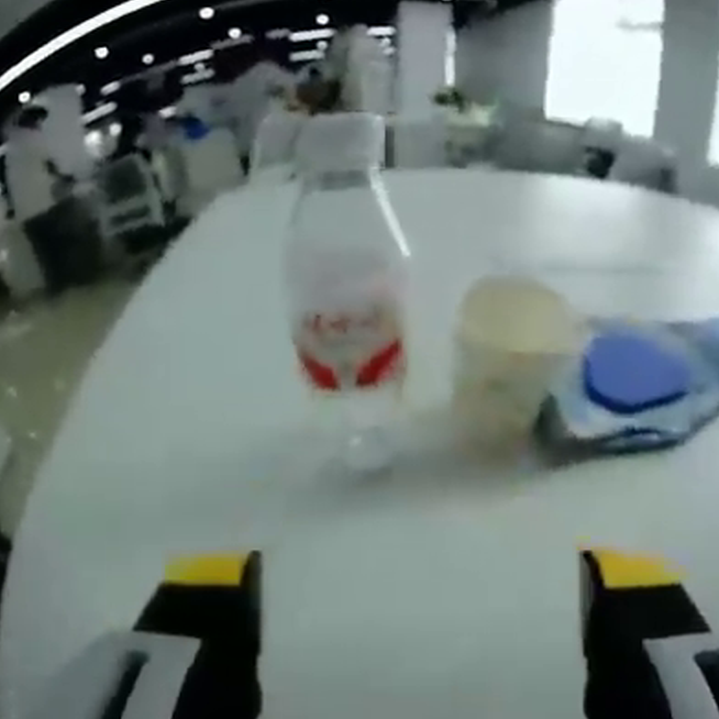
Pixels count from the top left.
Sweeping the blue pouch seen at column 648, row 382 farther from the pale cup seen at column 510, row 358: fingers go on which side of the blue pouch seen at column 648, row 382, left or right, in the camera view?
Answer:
left
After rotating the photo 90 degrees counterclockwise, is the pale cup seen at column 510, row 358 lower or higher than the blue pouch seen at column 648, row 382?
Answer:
lower
